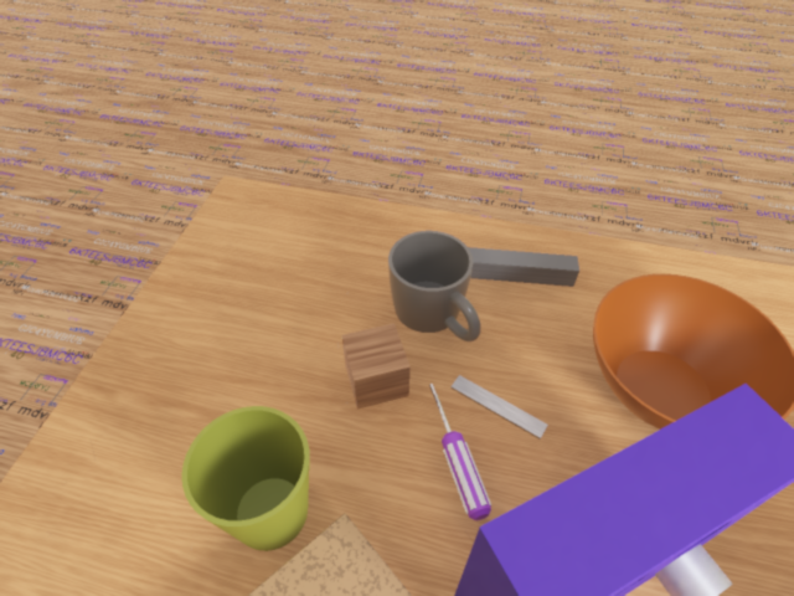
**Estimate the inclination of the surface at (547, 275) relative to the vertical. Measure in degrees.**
1°

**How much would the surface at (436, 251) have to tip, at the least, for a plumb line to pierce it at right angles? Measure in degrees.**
87°

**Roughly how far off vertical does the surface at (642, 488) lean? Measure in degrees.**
90°

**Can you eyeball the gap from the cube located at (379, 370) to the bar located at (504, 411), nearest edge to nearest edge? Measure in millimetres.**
35 millimetres

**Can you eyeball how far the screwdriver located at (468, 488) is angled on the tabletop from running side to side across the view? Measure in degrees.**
74°

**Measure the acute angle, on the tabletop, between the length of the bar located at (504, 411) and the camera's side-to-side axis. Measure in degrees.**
35°

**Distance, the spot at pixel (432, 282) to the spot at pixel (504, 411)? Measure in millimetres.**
144 millimetres

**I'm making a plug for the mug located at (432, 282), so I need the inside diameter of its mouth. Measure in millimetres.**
64 millimetres

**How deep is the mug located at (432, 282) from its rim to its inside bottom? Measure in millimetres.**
58 millimetres

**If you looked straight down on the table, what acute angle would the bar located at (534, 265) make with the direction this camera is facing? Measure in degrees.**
84°

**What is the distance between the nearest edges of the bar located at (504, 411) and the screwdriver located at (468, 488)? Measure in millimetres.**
15 millimetres

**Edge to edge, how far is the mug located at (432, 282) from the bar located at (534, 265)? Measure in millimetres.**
7 millimetres

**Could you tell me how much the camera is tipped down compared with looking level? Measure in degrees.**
50°

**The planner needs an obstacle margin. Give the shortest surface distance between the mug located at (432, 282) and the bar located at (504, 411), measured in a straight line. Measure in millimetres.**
28 millimetres

